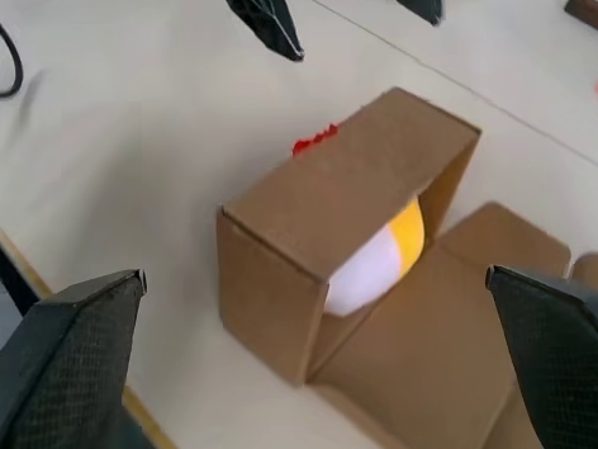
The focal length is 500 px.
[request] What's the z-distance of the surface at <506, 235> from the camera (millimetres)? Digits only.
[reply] 321
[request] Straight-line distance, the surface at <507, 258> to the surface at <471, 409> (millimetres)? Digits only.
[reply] 106
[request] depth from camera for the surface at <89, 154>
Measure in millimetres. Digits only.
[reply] 338
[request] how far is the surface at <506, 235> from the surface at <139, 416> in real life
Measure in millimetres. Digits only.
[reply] 242
